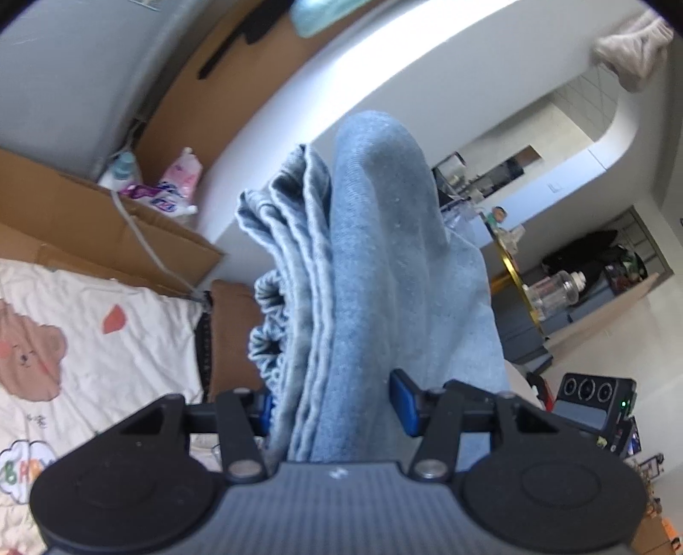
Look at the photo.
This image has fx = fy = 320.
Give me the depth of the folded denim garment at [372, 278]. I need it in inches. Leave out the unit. 5.1
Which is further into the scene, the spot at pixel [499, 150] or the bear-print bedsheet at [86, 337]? spot at pixel [499, 150]
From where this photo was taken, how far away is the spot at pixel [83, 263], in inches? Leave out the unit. 23.0
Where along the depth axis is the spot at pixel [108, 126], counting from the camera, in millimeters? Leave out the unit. 467
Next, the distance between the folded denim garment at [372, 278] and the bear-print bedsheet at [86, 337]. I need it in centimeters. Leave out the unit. 67.8
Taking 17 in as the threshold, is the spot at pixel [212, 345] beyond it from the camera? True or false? True
